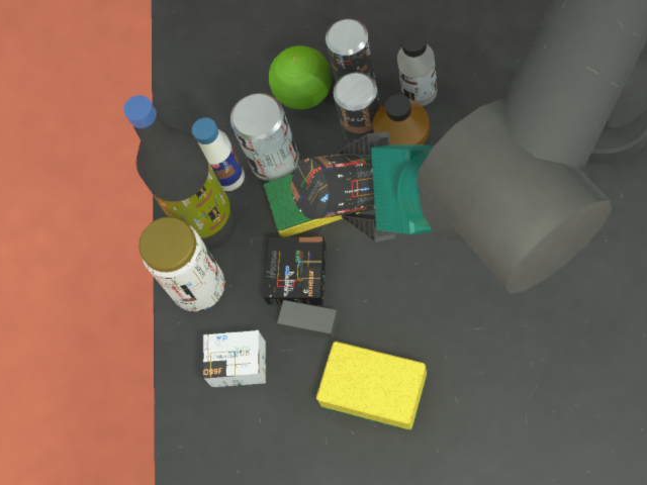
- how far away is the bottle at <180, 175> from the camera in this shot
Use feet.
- About 3.9 feet.
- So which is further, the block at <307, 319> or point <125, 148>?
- Point <125, 148>.
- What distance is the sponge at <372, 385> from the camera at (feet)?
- About 4.0 feet.
